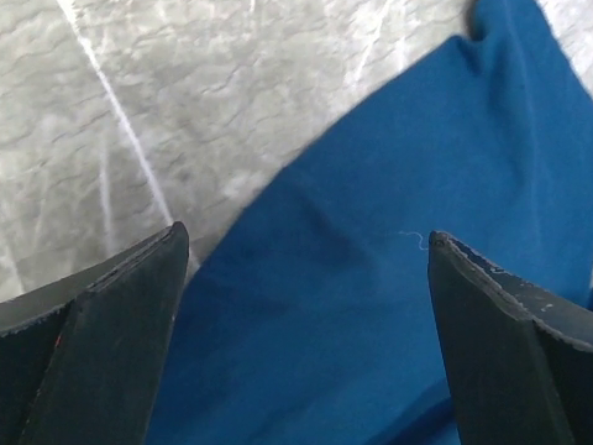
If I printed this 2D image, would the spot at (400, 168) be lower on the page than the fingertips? no
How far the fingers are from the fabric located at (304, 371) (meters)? 0.070
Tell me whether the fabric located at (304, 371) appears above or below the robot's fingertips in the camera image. below
